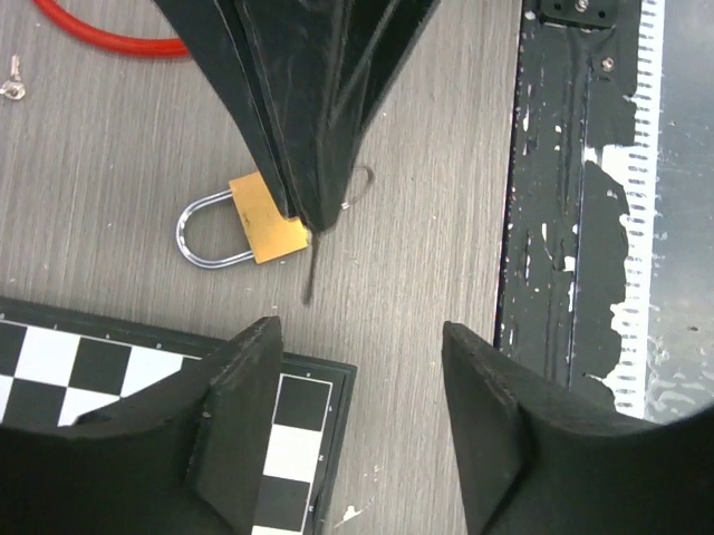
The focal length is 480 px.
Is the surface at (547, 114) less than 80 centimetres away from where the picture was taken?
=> Yep.
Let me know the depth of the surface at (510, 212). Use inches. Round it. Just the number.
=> 15
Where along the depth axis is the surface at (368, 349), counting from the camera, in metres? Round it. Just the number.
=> 0.37
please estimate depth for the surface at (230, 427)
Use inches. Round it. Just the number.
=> 4
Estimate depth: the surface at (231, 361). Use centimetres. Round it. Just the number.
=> 11
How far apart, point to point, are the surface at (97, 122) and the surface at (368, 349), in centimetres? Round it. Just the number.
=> 27
